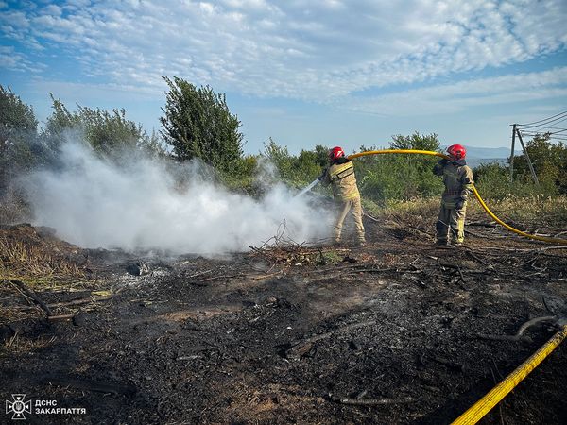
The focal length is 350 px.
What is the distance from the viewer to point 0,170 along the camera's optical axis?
12523 mm

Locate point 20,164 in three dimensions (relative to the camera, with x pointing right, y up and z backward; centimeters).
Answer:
(-982, 178, -1304)

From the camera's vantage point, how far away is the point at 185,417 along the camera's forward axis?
8.63ft

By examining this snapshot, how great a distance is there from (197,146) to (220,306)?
8826mm

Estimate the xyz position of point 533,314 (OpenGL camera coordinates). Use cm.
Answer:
(311, -127, -434)

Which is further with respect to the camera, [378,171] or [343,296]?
[378,171]

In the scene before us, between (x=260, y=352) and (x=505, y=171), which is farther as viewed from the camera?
(x=505, y=171)

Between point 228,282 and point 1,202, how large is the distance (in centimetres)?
1011

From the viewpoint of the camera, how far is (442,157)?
25.0 ft

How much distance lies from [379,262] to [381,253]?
24.8 inches

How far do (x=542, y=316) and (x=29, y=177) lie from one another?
14716 millimetres

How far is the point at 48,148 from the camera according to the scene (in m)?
14.3

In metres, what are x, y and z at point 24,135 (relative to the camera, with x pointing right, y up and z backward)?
(-10.58, 3.14, -14.24)

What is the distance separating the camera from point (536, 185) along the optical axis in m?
12.2

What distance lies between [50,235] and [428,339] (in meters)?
7.45

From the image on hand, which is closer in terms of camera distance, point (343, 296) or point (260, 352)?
point (260, 352)

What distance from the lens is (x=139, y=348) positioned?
3.65 m

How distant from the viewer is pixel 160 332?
13.1 ft

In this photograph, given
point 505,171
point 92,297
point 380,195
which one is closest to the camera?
point 92,297

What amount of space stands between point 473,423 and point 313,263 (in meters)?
4.26

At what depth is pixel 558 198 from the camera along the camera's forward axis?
11258 millimetres

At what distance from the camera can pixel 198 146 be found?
1275 cm

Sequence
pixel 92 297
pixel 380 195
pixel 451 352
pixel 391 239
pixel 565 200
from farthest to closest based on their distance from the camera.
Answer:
pixel 380 195
pixel 565 200
pixel 391 239
pixel 92 297
pixel 451 352
